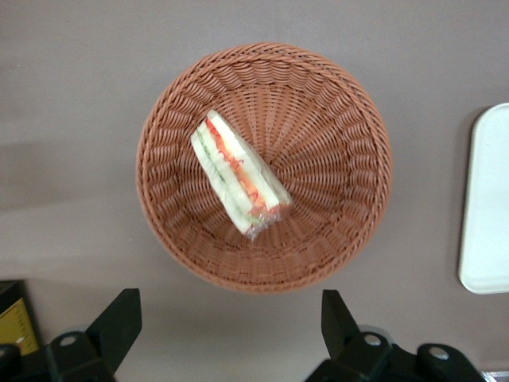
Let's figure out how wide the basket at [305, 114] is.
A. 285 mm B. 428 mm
A
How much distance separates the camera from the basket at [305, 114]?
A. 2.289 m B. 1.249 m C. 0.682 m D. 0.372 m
D
